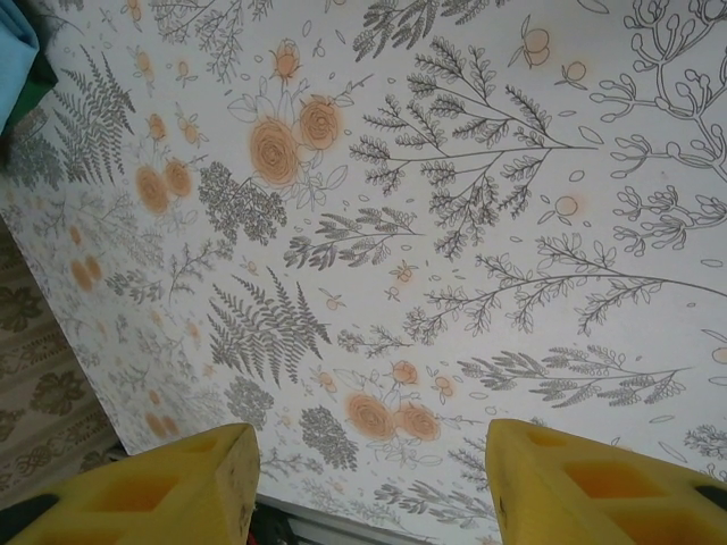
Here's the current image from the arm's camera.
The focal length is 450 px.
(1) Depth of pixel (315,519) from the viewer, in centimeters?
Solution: approximately 42.2 cm
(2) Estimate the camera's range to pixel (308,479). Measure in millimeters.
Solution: approximately 400 mm
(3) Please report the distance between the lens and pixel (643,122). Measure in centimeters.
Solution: approximately 16.8 cm
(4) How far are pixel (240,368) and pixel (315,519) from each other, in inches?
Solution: approximately 6.6 in
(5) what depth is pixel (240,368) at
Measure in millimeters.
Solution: approximately 390 mm
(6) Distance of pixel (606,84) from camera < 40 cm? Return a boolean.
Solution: true
